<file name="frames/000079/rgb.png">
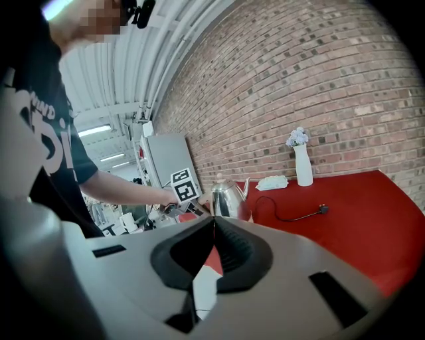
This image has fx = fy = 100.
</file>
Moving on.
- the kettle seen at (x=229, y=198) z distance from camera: 0.342 m
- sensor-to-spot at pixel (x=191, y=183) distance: 0.278 m
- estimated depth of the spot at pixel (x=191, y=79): 1.012 m
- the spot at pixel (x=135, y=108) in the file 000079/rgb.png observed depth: 1.939 m
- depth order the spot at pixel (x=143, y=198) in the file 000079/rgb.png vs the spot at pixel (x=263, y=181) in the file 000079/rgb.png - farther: the spot at pixel (x=263, y=181) in the file 000079/rgb.png
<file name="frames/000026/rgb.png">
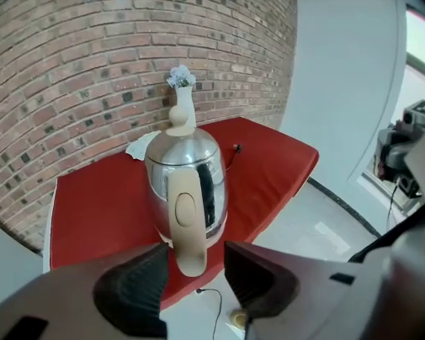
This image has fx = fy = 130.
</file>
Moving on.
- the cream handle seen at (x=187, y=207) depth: 0.103 m
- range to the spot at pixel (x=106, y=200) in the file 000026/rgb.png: 0.299 m
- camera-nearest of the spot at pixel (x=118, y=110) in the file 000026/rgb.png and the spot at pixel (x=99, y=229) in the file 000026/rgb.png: the spot at pixel (x=99, y=229) in the file 000026/rgb.png
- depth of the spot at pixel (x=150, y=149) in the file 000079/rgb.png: 1.034 m
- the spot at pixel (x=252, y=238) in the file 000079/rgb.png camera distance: 0.056 m
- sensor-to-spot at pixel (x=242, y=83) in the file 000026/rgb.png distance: 0.828 m
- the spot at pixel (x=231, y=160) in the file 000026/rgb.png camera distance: 0.494 m
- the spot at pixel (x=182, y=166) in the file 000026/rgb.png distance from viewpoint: 0.136 m
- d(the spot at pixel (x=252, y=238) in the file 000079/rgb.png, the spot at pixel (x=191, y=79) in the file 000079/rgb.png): 1.543 m
